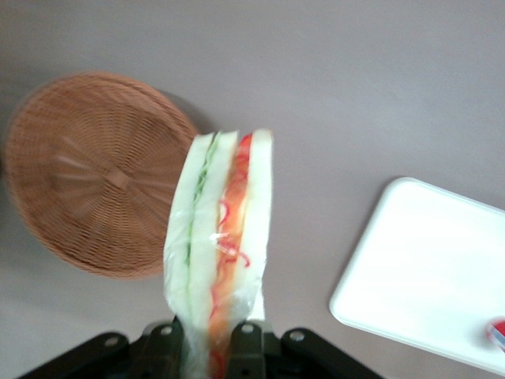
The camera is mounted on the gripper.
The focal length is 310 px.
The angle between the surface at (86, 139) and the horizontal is 2°.
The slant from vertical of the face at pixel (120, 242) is 67°.
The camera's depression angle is 75°.
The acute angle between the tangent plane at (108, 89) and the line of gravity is 54°.
